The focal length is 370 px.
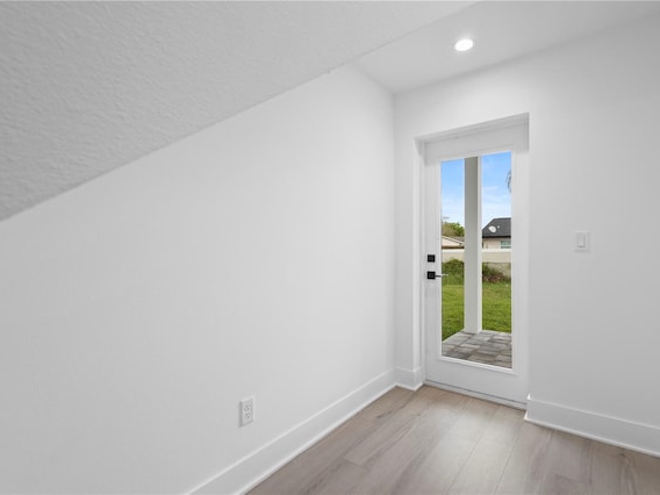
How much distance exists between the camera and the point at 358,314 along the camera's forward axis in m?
2.55

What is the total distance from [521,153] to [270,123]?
5.78ft

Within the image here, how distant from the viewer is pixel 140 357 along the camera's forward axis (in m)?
1.40

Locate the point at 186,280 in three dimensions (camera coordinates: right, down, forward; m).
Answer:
(-0.59, 0.14, 1.54)

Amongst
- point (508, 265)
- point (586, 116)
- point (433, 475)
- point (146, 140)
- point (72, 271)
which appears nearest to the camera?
point (146, 140)

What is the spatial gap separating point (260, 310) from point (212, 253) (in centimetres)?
40

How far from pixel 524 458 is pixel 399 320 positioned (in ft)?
4.12

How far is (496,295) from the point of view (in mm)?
2643

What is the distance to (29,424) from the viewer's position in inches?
45.2

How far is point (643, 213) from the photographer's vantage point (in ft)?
6.39

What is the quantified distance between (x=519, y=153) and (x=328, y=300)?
5.54ft

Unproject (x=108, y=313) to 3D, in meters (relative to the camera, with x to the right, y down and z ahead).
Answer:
(-0.77, 0.23, 1.31)

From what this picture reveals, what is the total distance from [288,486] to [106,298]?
1.21m

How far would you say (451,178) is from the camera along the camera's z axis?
287cm

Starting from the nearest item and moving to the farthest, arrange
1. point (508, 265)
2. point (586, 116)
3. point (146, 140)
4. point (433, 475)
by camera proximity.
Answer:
point (146, 140) < point (433, 475) < point (586, 116) < point (508, 265)

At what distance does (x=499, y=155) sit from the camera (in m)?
2.62

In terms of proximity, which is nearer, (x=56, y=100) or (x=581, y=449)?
(x=56, y=100)

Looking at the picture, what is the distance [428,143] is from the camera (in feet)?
9.69

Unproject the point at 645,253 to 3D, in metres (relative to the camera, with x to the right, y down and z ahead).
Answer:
(1.74, 0.04, 1.94)

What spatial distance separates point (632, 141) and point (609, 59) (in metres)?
0.51

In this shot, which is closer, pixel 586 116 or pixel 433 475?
pixel 433 475

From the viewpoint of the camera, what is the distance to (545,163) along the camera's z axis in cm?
225

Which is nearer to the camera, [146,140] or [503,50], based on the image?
[146,140]
